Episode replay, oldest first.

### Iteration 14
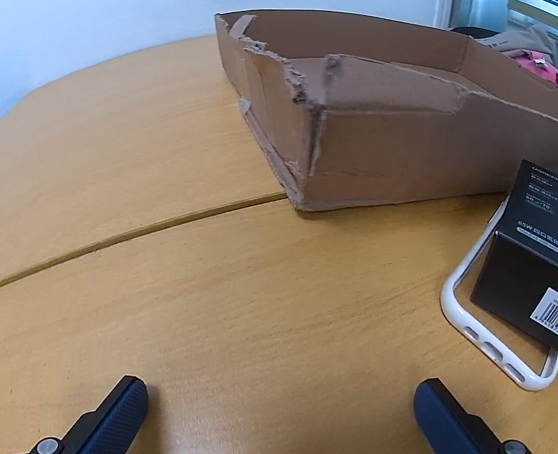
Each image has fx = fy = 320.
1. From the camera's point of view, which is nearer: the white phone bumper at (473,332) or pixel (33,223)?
white phone bumper at (473,332)
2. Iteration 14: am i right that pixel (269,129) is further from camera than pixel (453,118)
yes
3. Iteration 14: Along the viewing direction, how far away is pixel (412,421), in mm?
92

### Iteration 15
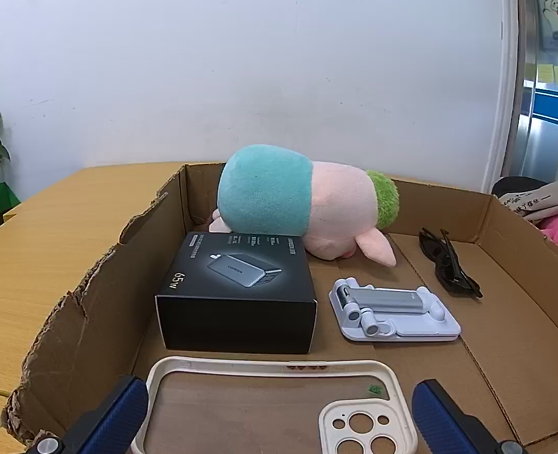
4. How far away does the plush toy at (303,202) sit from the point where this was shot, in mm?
292
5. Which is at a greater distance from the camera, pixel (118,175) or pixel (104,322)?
pixel (118,175)
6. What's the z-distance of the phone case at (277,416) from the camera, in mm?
150
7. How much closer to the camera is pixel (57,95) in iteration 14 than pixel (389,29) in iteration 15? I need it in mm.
285
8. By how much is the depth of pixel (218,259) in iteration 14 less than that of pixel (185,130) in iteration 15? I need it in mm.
666
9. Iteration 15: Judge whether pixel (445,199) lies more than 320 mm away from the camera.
yes
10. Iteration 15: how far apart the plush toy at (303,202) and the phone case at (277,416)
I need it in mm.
192
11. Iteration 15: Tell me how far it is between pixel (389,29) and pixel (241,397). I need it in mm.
949
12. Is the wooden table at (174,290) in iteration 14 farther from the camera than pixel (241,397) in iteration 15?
no
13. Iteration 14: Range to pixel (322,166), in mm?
144
